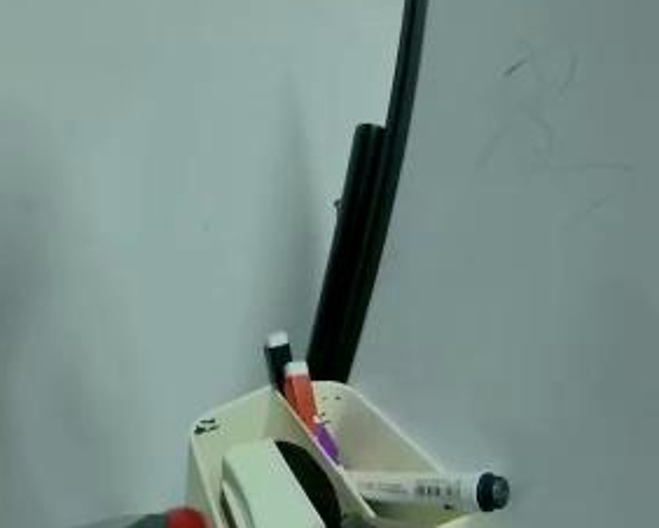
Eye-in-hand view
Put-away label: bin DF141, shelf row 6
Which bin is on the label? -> The label says bin DF141.
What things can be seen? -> Pens, a holder, a pale block with a dark side, a black strip, a pale board-like surface
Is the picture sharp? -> No, it is a little soft and grainy, with dim, greenish lighting.
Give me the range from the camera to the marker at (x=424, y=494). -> 13.6 cm, roughly.
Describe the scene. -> An off-white holder with several pens and a pale block with a dark side sits against a smooth, pale surface. A long black strip rises behind it, and faint scribbles are visible on the surface at the right.
